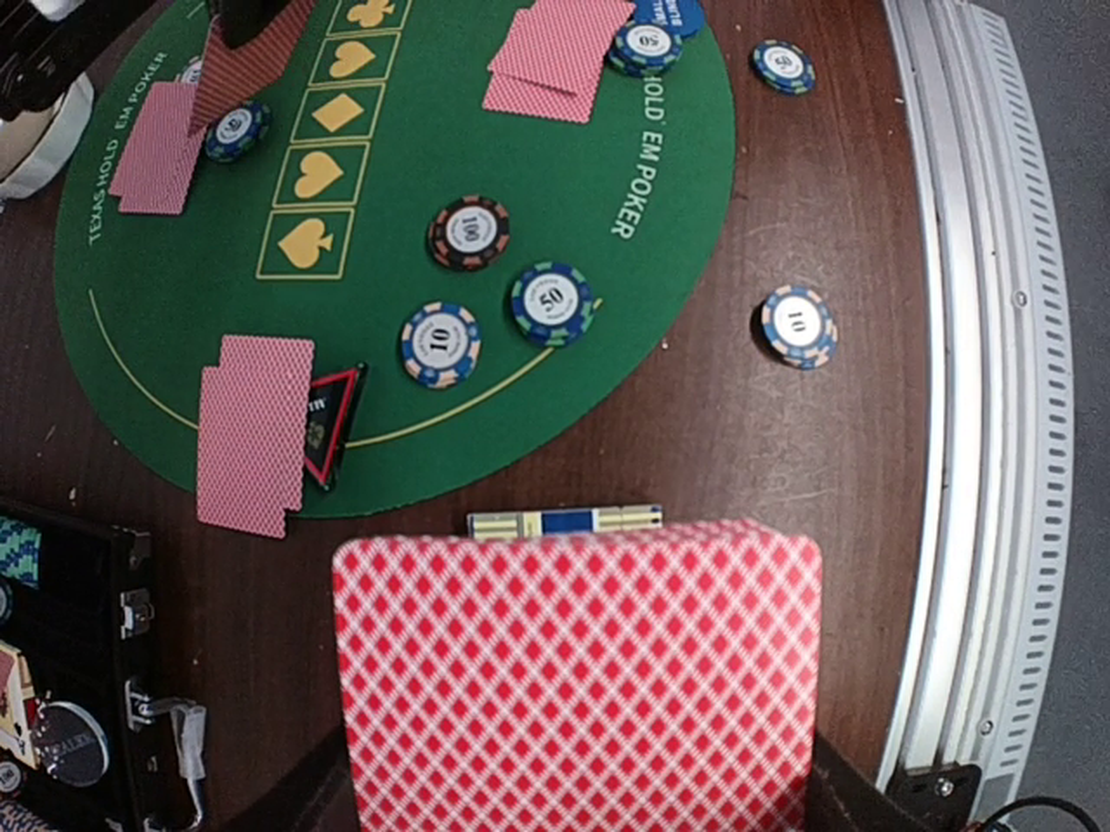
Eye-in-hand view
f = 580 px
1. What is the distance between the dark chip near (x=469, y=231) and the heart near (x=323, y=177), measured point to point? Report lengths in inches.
The dark chip near (x=469, y=231) and the heart near (x=323, y=177) are 4.1 inches apart.
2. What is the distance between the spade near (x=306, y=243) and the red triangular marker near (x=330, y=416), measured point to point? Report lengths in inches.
The spade near (x=306, y=243) and the red triangular marker near (x=330, y=416) are 4.1 inches apart.
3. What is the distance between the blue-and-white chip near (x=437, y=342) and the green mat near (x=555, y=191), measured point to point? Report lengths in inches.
The blue-and-white chip near (x=437, y=342) and the green mat near (x=555, y=191) are 4.1 inches apart.
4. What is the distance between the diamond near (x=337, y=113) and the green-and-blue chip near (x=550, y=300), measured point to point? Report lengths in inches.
The diamond near (x=337, y=113) and the green-and-blue chip near (x=550, y=300) are 7.4 inches apart.
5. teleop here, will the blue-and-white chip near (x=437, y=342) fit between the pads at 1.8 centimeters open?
No
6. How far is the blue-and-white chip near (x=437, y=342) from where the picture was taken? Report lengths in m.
The distance between the lens and the blue-and-white chip near (x=437, y=342) is 0.282 meters.
